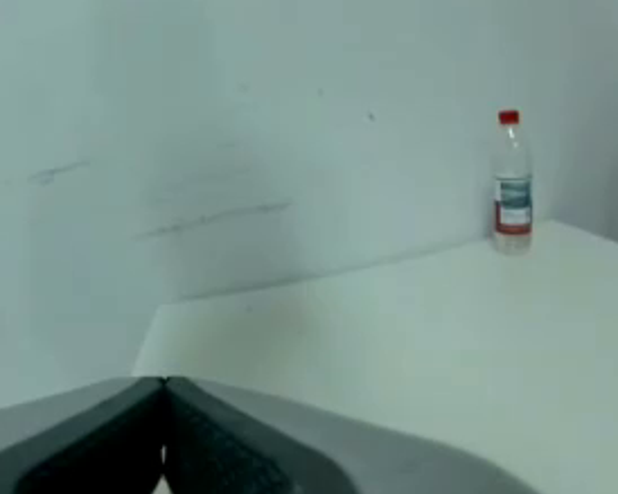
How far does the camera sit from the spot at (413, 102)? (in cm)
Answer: 59.4 cm.
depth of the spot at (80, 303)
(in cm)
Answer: 56.2 cm.
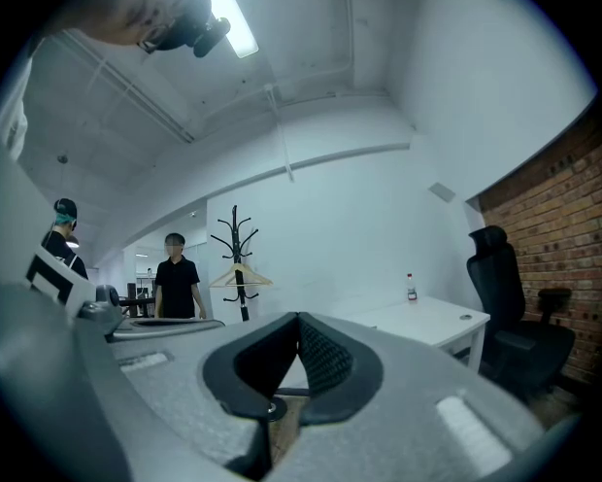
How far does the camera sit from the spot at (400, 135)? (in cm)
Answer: 114.2 cm.
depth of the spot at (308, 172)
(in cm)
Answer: 134.6 cm.
